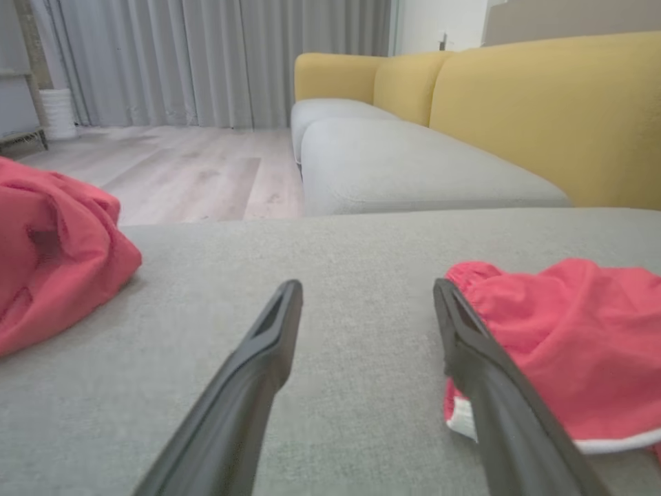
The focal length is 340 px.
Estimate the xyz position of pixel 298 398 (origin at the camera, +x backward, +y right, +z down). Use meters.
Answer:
(-0.193, -0.018, 0.087)

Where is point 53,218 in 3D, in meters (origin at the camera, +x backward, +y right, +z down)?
(-0.254, -0.196, -0.021)

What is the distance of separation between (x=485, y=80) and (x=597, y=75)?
482 mm

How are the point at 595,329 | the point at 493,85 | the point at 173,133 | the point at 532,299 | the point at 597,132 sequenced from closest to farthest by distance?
the point at 595,329
the point at 532,299
the point at 597,132
the point at 493,85
the point at 173,133

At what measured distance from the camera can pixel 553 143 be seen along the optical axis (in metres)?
0.808

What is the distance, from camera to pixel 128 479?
15.8cm

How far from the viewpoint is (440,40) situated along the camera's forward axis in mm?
2167

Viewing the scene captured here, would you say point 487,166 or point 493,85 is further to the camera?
point 493,85

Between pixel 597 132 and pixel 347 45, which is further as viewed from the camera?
pixel 347 45

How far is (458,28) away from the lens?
75.67 inches

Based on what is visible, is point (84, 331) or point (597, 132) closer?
point (84, 331)

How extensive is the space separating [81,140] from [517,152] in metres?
3.131

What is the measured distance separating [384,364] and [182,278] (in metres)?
0.193

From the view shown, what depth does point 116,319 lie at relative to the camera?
0.840ft

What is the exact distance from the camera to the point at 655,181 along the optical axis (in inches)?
24.41

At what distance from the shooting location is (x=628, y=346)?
0.166 m

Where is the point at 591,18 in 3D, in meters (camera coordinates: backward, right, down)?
(-1.006, 0.843, -0.750)

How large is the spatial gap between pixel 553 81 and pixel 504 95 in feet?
0.711

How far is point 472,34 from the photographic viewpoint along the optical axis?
1.770m

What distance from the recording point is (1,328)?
225 mm

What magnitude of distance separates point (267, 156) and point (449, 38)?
4.528 ft

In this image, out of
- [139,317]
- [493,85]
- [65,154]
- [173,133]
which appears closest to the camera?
[139,317]

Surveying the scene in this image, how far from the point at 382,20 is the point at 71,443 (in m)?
3.912
